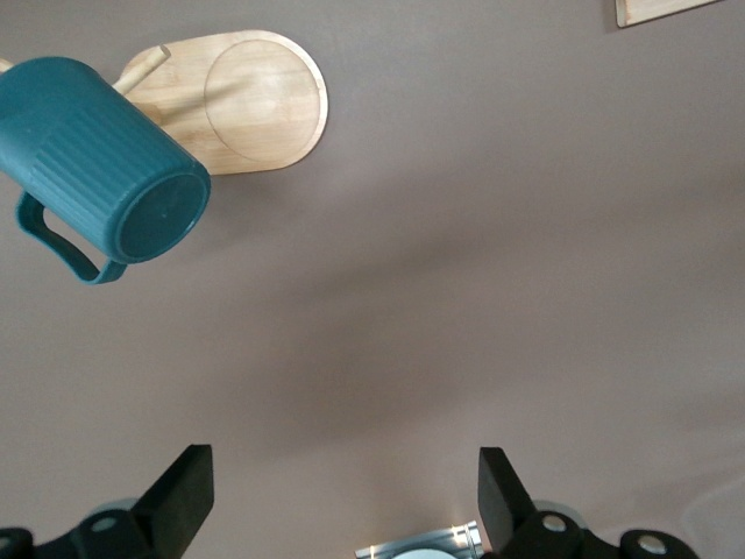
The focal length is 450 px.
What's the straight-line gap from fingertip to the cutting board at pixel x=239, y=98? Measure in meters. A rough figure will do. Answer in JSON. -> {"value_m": 0.42}
